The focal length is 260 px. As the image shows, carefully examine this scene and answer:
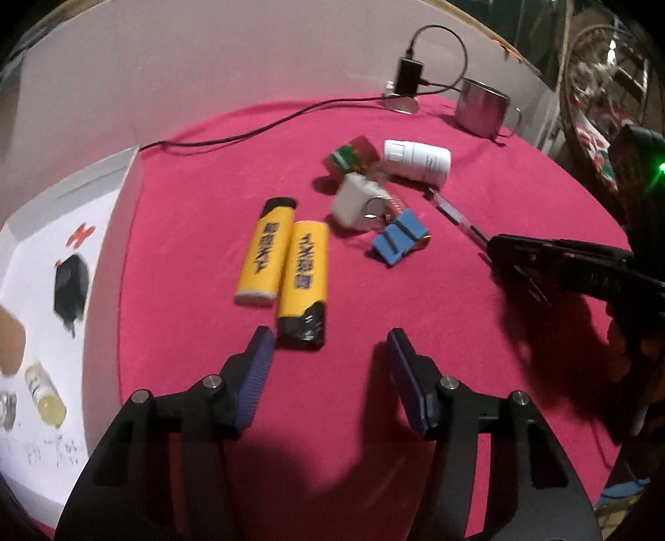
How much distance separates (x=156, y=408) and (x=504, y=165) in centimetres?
42.1

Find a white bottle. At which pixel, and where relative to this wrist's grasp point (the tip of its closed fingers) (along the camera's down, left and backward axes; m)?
(417, 160), offset (-0.127, -0.073, -0.058)

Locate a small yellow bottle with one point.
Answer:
[44,395]

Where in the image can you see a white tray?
(104, 199)

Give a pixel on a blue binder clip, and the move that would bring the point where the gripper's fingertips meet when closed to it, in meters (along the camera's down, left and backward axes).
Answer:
[398,241], offset (-0.053, -0.043, -0.020)

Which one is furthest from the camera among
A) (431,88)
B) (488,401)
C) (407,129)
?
(431,88)

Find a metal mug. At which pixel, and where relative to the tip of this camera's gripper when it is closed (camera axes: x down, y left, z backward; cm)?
[480, 108], offset (-29.4, -24.1, -16.0)

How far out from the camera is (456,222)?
0.608 ft

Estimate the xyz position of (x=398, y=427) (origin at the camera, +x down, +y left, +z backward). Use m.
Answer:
(0.072, -0.033, -0.100)

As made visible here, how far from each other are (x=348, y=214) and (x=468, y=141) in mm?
292

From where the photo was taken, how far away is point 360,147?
0.173 meters

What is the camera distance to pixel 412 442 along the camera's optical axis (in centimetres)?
9.6

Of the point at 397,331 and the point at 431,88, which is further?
the point at 431,88

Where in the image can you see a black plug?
[70, 278]

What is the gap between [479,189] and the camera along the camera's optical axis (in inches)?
8.80

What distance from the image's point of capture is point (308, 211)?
0.181 meters

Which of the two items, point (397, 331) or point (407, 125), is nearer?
point (397, 331)

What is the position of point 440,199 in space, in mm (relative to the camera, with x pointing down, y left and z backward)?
(-64, -97, -201)

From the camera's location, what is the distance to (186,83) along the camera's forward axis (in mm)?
229

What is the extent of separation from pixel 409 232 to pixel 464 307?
0.058 metres

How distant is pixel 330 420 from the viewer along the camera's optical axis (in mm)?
102

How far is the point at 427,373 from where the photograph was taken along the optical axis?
0.080m

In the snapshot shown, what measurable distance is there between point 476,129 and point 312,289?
398mm
